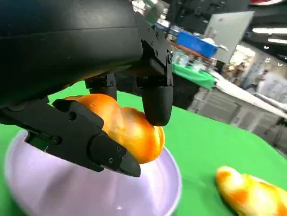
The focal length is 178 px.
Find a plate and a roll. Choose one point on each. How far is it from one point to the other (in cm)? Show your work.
Plate: at (89, 194), depth ≈ 18.6 cm
Roll: at (244, 194), depth ≈ 23.5 cm
Offset in the image plane ≈ 19.4 cm
Depth offset = 23.5 - 18.6 = 4.9 cm
Straight-line distance = √(offset in the image plane² + depth offset²) = √(19.4² + 4.9²) = 20.0 cm
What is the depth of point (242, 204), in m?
0.231
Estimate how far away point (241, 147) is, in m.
0.471
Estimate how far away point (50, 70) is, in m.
0.059
